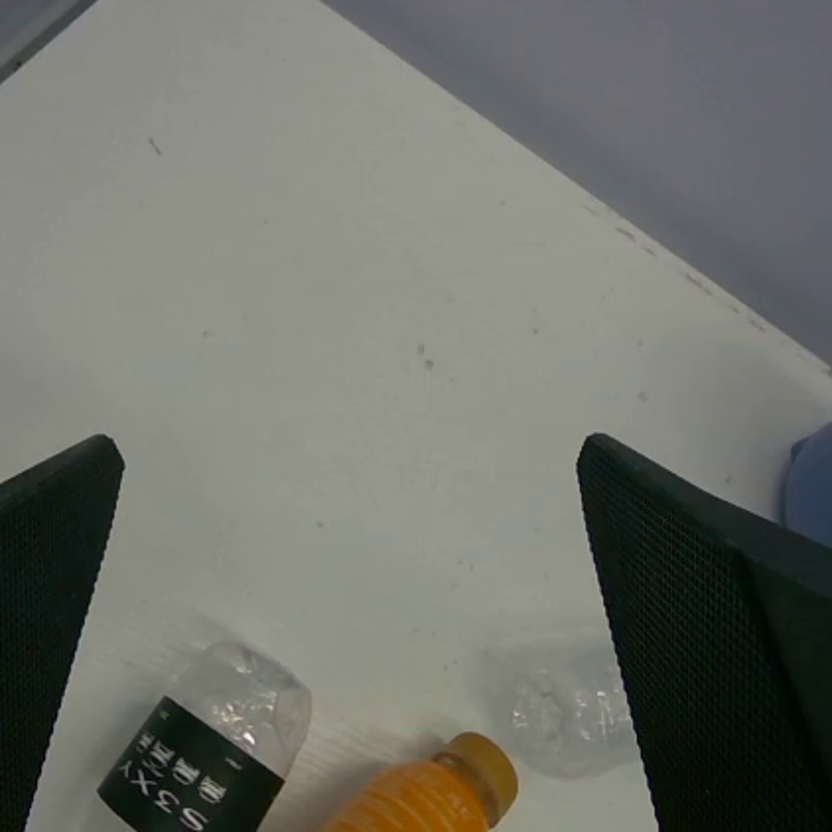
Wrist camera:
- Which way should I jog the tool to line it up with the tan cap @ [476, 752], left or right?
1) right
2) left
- 1
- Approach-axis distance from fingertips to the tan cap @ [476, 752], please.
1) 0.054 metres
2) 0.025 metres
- 2
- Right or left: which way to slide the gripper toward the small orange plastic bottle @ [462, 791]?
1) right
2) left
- 1
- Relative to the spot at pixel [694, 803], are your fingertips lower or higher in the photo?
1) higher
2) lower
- 1
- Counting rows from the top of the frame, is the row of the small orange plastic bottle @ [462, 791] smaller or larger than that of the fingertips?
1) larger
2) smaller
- 1
